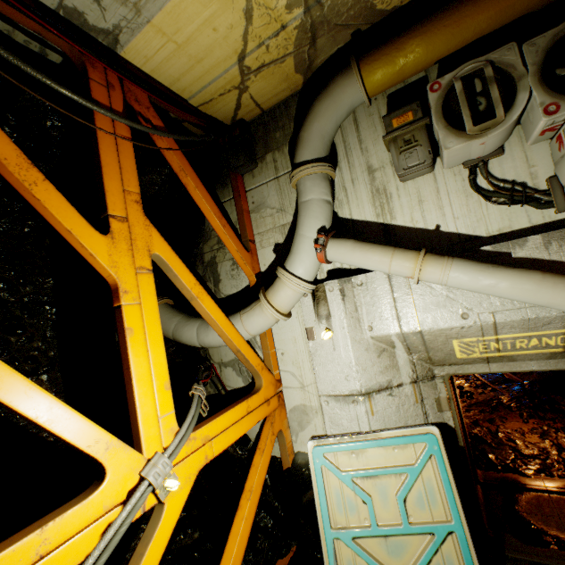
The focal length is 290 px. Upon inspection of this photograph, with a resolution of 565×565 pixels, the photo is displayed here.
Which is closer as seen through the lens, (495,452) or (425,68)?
(425,68)

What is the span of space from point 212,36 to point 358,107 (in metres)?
2.12

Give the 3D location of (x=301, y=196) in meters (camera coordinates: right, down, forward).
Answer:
(0.26, -1.17, 3.93)

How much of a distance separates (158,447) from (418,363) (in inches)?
131

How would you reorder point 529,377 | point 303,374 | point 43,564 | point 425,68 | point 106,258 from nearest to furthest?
point 43,564 → point 106,258 → point 425,68 → point 303,374 → point 529,377

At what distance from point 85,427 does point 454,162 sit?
4678mm

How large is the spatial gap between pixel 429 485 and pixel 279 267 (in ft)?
10.3

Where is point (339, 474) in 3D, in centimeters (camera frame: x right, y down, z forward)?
(69, 231, 344)

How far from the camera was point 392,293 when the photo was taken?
3708 mm

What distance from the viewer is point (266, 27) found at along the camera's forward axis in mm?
3447

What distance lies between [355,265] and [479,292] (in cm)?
138

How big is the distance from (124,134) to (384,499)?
5.17m

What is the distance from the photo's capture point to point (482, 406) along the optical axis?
7.62 m

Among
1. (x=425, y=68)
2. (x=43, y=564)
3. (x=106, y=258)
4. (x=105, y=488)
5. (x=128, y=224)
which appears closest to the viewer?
(x=43, y=564)

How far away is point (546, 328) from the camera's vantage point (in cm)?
307

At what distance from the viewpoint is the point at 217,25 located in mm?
3313

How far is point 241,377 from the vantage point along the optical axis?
5.34 meters

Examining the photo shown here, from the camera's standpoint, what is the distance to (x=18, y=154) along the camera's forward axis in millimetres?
2341

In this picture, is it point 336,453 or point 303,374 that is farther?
point 303,374

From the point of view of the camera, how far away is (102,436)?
7.97 feet

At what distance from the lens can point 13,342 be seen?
3309mm

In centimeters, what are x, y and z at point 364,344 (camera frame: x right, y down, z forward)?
(112, 85, 389)

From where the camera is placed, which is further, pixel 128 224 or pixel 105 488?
pixel 128 224
